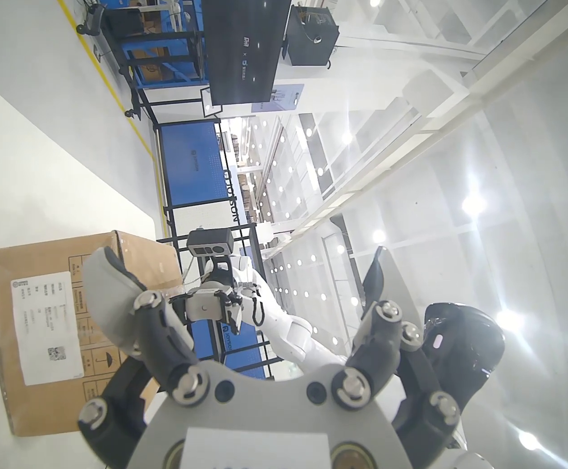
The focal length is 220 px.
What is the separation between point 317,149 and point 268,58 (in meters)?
3.18

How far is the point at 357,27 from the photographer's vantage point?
2856 mm

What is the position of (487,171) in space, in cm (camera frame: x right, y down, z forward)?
(326.0, -100.8, 344.6)

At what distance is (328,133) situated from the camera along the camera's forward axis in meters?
4.86

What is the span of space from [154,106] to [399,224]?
15.758 ft

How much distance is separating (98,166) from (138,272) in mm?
1934

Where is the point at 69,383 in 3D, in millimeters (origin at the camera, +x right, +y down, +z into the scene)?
(-256, 178, 218)

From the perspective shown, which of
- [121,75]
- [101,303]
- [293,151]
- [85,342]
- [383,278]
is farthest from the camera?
[293,151]

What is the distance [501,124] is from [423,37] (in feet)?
5.89

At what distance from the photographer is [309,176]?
552.8cm

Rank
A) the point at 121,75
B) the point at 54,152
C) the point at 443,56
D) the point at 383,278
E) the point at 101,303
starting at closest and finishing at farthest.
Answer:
the point at 101,303
the point at 383,278
the point at 54,152
the point at 121,75
the point at 443,56

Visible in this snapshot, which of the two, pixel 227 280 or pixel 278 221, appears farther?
pixel 278 221

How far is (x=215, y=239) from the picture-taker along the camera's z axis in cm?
31.3

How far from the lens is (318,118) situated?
15.527 feet

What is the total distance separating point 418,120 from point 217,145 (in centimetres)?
343.0

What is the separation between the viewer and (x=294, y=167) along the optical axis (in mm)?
5799

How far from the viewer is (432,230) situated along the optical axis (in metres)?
3.99

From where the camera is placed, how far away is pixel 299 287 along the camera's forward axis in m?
6.57

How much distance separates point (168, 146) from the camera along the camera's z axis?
3350 mm

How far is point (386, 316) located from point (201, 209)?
348.5 cm

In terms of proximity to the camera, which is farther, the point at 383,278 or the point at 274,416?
the point at 383,278

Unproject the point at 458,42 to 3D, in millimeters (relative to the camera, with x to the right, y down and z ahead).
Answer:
(2564, -2818, 3020)
